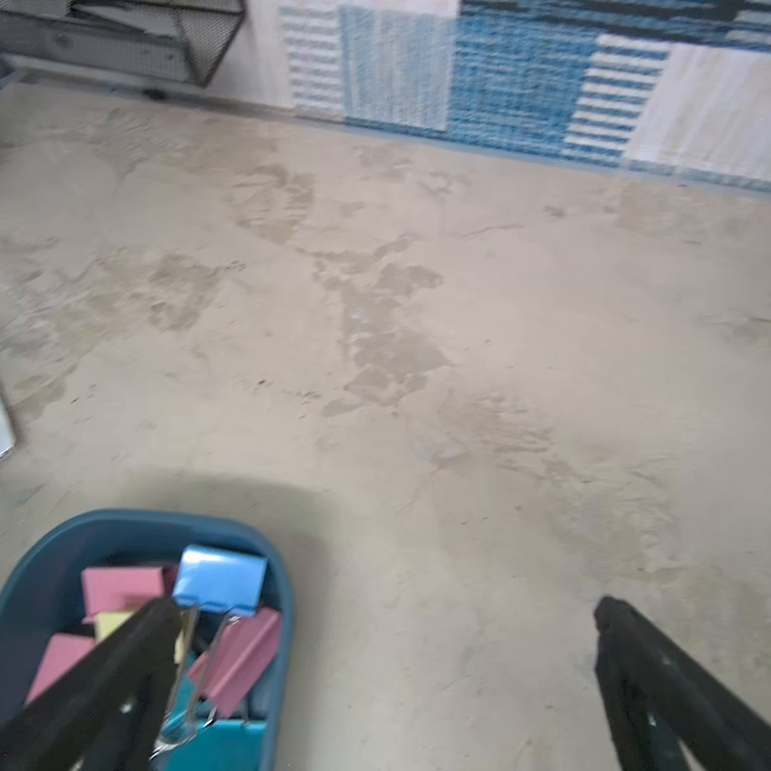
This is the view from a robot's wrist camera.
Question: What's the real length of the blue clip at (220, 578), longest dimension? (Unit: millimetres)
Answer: 51 millimetres.

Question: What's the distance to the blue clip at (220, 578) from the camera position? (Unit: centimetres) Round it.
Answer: 27 centimetres.

